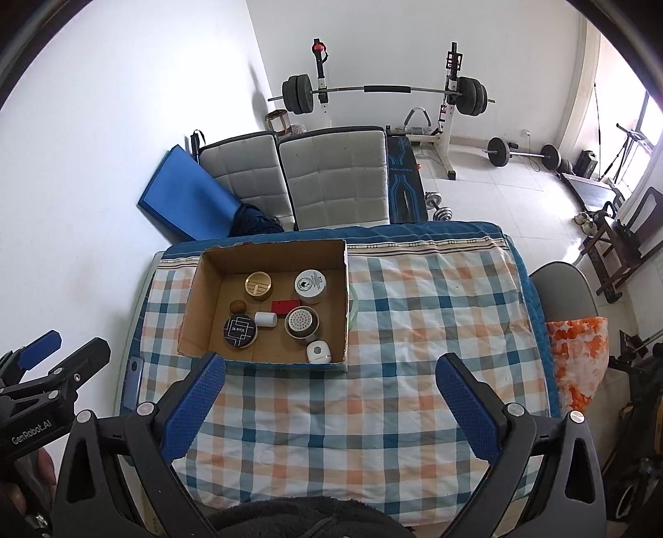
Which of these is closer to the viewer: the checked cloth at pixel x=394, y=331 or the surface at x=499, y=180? checked cloth at pixel x=394, y=331
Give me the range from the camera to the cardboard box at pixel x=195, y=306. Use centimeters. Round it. 51
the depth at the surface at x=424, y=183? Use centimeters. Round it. 178
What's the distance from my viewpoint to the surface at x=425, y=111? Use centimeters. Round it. 170
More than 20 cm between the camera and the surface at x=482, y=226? Yes.
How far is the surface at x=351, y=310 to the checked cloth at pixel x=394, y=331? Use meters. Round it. 0.11
